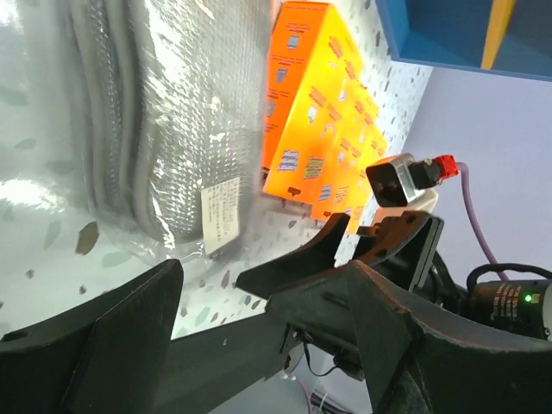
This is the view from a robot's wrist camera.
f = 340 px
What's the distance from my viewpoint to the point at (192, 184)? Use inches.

About 6.7 inches.

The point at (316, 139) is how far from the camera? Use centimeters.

30.4 centimeters.

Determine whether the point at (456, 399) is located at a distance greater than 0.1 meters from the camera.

no

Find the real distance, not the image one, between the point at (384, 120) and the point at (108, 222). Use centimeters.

About 53.7 centimeters apart.

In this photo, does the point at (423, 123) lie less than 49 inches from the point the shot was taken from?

yes

